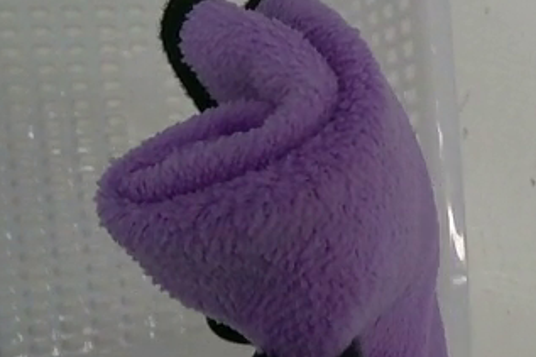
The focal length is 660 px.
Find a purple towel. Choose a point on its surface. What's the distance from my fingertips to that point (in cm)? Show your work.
Where the fingertips would meet: at (319, 327), depth ≈ 14.8 cm
Purple towel: at (279, 212), depth ≈ 9.6 cm
Forward = object depth - fingertip depth = 9.6 - 14.8 = -5.2 cm
Right of the fingertips ≈ -0.3 cm
Down from the fingertips ≈ -2.5 cm
Total distance = √(forward² + right² + down²) = √((-5.2)² + (-0.3)² + (-2.5)²) = 5.8 cm
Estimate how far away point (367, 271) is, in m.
0.106
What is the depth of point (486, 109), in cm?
40.4
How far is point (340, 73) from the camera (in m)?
0.105
